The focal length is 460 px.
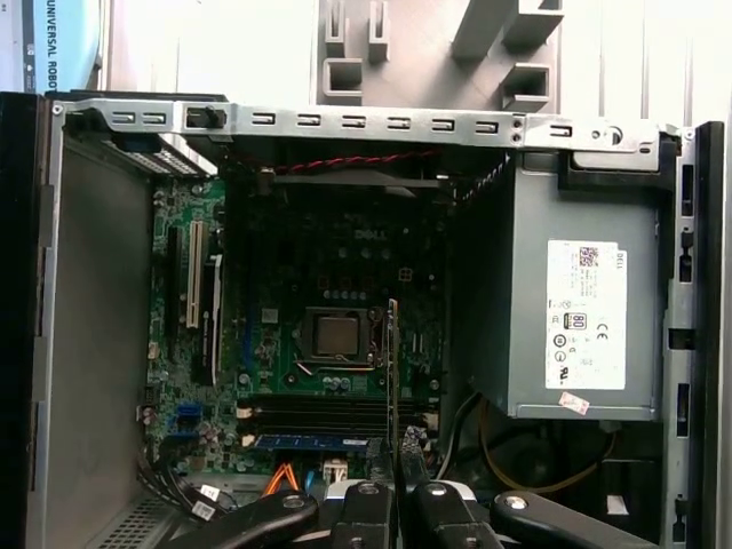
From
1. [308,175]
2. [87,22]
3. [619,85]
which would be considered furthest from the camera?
[619,85]

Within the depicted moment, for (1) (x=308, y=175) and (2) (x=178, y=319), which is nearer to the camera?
(1) (x=308, y=175)

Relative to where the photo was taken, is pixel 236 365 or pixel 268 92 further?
pixel 268 92

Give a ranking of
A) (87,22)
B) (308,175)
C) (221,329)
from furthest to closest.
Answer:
(87,22) > (221,329) > (308,175)

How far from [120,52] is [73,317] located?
249 mm

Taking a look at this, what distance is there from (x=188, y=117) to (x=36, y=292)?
115 mm

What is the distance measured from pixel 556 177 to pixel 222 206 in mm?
257

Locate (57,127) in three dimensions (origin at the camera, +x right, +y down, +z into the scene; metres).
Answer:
(-0.153, -0.076, 0.224)

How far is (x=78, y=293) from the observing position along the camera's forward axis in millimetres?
280

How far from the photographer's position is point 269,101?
1.278 feet

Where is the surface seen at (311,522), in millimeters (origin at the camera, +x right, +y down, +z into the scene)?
(-12, 56, 104)

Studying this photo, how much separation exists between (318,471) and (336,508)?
259mm

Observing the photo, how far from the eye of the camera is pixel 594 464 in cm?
30.8

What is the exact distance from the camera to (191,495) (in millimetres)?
310

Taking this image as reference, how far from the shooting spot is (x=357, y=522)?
0.098 meters

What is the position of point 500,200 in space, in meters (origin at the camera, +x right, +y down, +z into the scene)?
(0.079, -0.046, 0.262)

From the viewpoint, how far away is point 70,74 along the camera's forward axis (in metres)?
0.353

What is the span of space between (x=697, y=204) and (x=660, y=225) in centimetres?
1.9

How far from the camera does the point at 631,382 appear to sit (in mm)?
236

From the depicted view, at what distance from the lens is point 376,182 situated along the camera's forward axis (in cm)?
23.5

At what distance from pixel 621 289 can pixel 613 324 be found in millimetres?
19

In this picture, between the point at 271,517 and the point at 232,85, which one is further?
the point at 232,85

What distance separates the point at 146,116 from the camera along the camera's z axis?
21.9 centimetres
